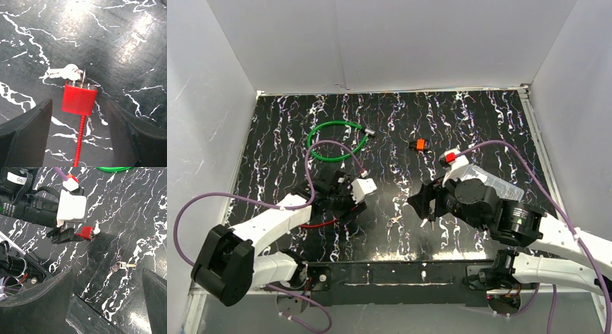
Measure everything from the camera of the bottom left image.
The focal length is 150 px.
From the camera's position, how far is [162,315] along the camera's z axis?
0.09m

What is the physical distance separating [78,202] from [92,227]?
7.30 inches

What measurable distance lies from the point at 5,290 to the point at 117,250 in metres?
0.40

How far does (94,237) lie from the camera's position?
1.432ft

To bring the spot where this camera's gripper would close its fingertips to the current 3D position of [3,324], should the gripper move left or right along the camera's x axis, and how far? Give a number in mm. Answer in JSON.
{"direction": "left", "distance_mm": 52}

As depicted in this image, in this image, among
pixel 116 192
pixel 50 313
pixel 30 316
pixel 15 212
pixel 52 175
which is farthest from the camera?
pixel 52 175

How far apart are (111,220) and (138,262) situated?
0.471 ft

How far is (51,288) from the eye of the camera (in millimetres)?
98

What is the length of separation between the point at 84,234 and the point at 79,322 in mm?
237

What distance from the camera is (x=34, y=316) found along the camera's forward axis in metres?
0.08

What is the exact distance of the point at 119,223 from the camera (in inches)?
16.16

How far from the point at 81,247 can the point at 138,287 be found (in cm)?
19.8

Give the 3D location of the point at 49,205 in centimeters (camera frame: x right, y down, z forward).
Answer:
(-6.5, -8.8, 31.1)

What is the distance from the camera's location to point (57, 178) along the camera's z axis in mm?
582

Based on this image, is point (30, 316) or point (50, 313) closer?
point (30, 316)

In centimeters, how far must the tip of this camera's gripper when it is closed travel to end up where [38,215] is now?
21.0

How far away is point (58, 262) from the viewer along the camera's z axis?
1.554 ft

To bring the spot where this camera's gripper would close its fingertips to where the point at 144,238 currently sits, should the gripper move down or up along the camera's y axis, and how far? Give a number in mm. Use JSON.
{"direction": "up", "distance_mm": 50}

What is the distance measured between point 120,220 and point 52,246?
0.751ft

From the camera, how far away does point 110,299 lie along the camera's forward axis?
14.44 inches

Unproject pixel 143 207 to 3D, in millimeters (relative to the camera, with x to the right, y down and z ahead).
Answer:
(163, -117, 387)

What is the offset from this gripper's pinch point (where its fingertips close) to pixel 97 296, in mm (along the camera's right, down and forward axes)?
(14, 97, 237)

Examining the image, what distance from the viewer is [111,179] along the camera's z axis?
46.4cm

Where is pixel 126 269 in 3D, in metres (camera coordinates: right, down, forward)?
(0.107, 0.048, 0.367)

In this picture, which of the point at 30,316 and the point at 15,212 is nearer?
the point at 30,316

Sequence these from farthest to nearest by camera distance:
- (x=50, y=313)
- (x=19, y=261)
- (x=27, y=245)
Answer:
(x=27, y=245)
(x=19, y=261)
(x=50, y=313)

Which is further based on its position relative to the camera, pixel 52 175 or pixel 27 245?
pixel 52 175
